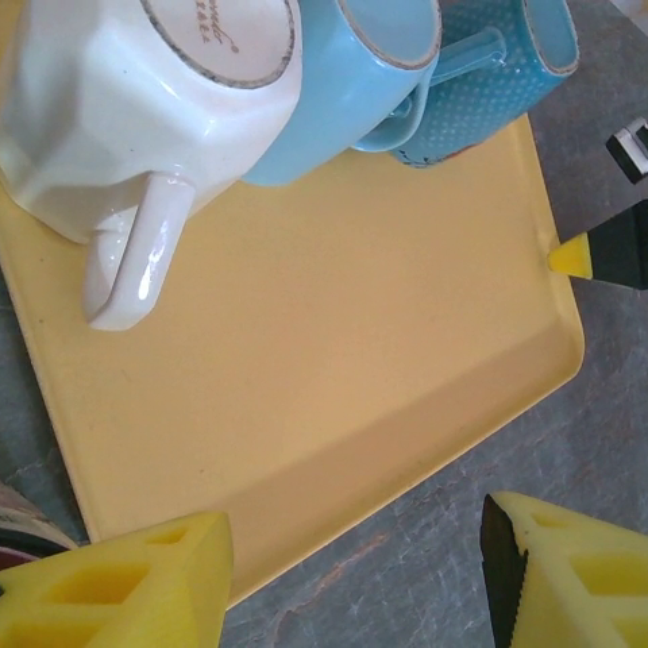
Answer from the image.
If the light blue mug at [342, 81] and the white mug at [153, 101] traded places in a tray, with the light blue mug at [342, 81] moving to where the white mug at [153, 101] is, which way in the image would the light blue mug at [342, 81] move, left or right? Left
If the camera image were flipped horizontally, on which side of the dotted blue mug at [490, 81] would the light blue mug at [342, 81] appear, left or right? Right
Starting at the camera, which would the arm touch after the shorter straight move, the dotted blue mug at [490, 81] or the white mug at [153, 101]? The white mug
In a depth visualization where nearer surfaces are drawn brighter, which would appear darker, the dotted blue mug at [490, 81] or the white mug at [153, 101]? The dotted blue mug
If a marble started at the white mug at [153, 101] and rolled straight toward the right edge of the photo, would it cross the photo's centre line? Yes
